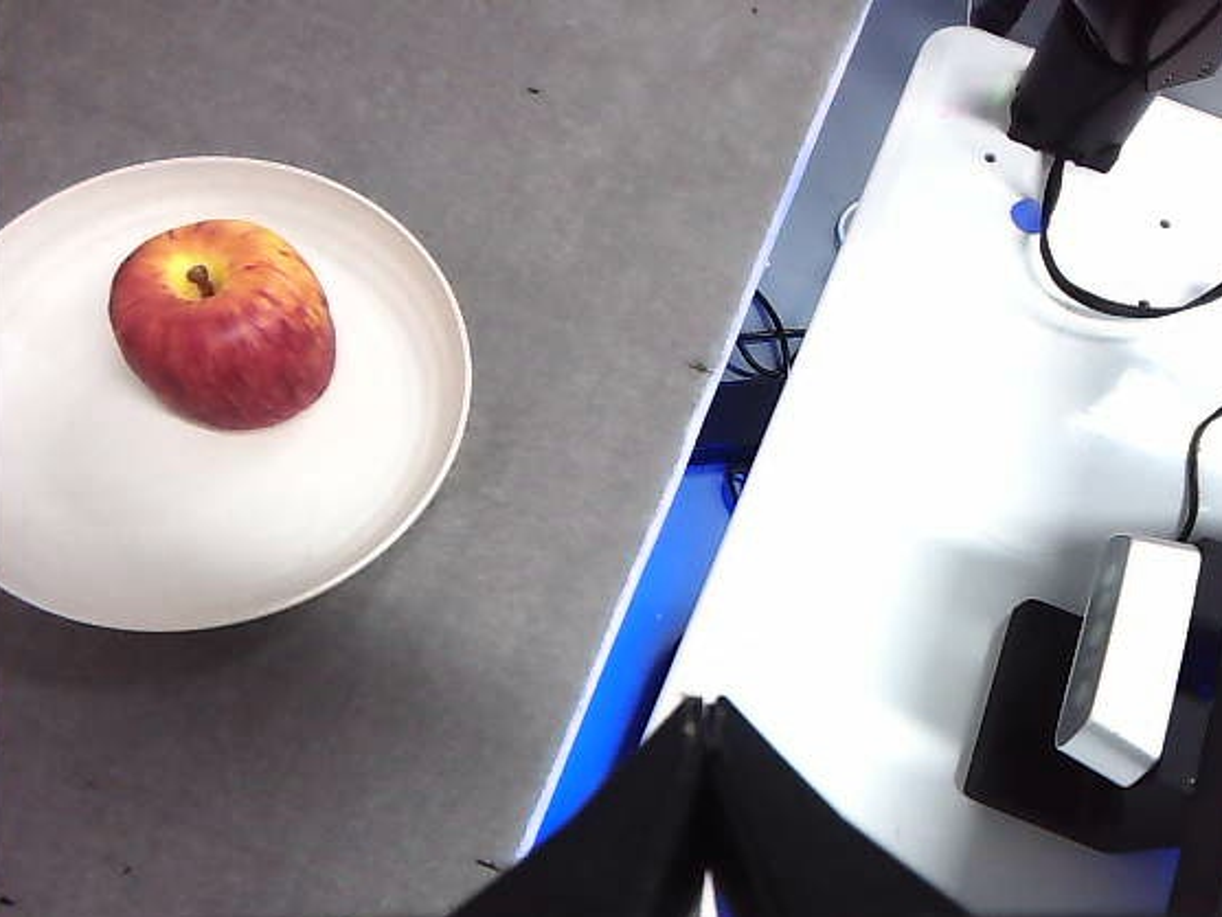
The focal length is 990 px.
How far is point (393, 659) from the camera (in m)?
0.379
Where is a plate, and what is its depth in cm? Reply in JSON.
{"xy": [141, 516], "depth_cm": 37.8}
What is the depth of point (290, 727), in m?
0.366
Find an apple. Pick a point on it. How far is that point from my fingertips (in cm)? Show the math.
Where the fingertips would meet: at (704, 729), depth: about 13.3 cm
Apple: at (218, 312), depth: about 36.7 cm
Ahead = object depth - fingertip depth = 36.7 - 13.3 = 23.4 cm
Right of the fingertips: about -17.8 cm
Down from the fingertips: about -10.6 cm
Distance = sqrt(ahead^2 + right^2 + down^2) = sqrt(23.4^2 + (-17.8)^2 + (-10.6)^2) = 31.3 cm
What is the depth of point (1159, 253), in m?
0.582
